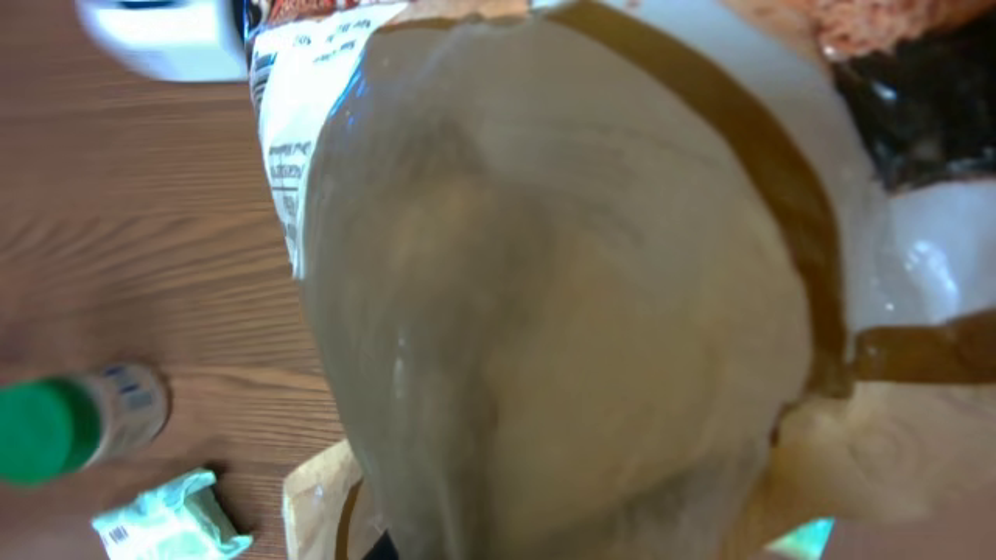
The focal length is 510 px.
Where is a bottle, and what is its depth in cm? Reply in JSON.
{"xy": [81, 419], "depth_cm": 32.2}
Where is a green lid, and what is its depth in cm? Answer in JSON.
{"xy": [50, 414], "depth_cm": 31.5}
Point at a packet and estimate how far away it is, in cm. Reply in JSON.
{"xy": [171, 526], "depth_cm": 37.0}
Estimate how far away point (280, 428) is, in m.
0.38
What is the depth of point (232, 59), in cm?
35.6
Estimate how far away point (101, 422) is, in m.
0.33
